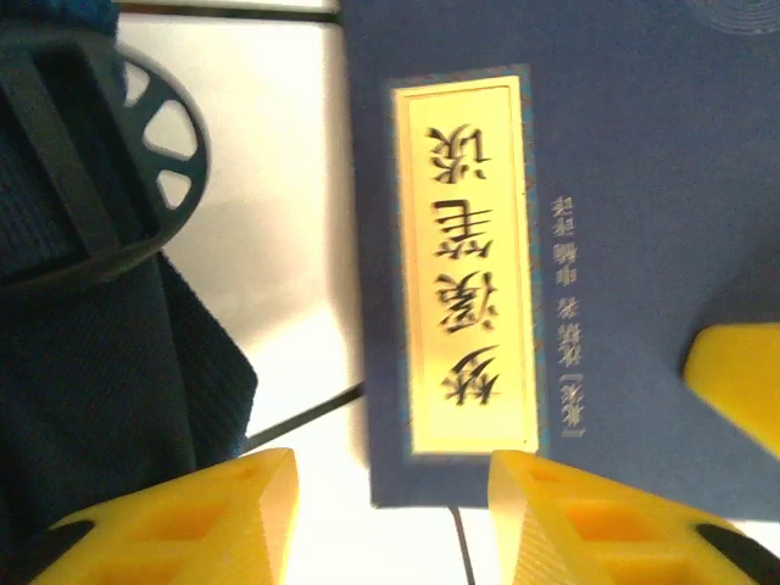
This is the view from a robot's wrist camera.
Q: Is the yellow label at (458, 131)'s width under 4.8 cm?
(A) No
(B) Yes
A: B
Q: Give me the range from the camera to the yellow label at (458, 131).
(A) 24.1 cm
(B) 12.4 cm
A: B
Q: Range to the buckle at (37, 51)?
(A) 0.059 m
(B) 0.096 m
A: A
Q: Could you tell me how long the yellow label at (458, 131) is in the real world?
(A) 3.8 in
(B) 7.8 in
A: A
